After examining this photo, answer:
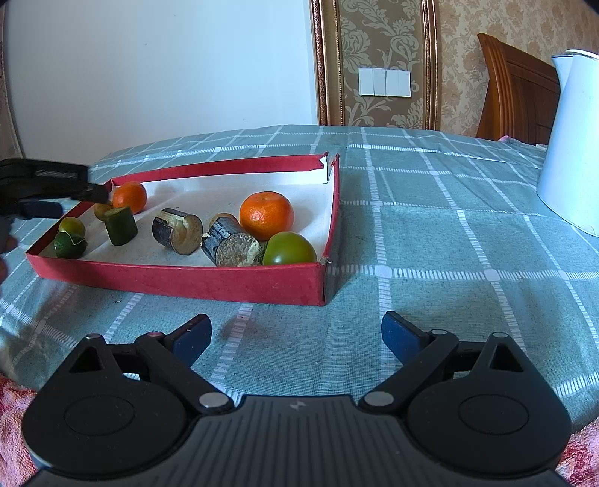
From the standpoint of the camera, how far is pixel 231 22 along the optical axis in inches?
25.62

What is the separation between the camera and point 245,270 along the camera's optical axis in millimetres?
155

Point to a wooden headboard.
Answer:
(518, 89)

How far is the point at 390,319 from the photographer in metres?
0.123

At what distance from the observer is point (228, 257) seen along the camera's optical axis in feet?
0.610

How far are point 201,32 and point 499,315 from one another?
0.973 m

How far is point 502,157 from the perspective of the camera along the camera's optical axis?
16.40 inches

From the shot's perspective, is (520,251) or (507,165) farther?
(507,165)

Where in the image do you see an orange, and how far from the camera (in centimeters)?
[267, 214], 21.6 centimeters

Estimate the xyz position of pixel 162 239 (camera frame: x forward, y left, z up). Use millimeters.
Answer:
(217, 115, 4)

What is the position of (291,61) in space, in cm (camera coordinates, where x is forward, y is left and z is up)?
(74.8, 2.2, 57.1)

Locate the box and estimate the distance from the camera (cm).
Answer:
(187, 278), 16.6 cm

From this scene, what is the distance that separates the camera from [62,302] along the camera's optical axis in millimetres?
182

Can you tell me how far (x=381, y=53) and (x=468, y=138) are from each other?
391 millimetres

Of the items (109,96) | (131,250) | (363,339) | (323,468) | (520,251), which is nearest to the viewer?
(323,468)

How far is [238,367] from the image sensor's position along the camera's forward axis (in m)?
0.139

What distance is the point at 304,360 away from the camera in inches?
5.59

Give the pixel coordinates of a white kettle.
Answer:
(570,142)

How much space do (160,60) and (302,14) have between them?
18.60 inches

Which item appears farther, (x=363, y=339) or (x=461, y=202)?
(x=461, y=202)

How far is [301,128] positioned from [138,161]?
36.2cm
